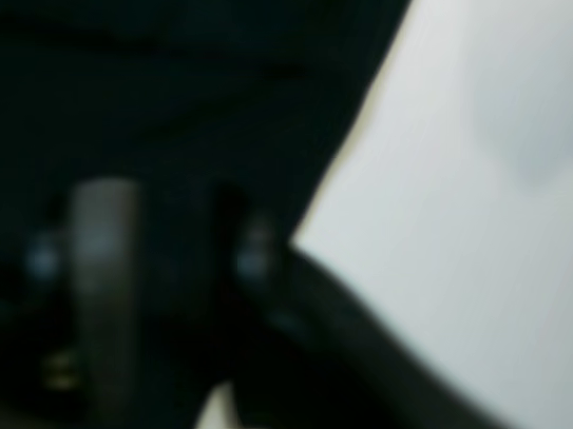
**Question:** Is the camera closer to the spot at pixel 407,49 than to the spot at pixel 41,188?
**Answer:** no

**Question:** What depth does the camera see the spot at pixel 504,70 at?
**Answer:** 18.8 cm

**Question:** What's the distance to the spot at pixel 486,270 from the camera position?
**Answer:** 18.9 cm

